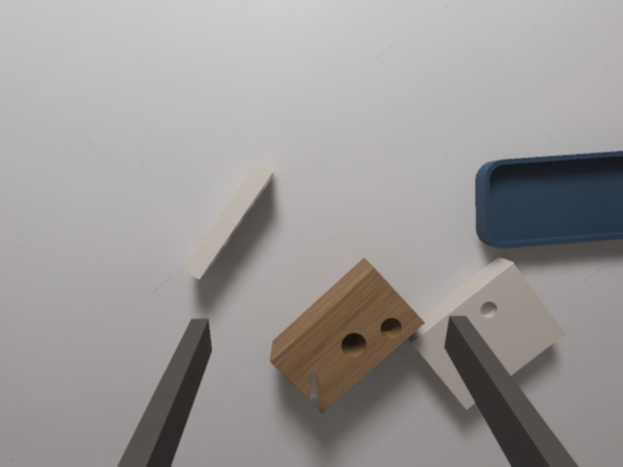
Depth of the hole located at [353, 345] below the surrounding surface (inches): 0.8 inches
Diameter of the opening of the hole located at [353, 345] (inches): 0.6 inches
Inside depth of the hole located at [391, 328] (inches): 0.4 inches
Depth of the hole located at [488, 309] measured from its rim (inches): 0.2 inches
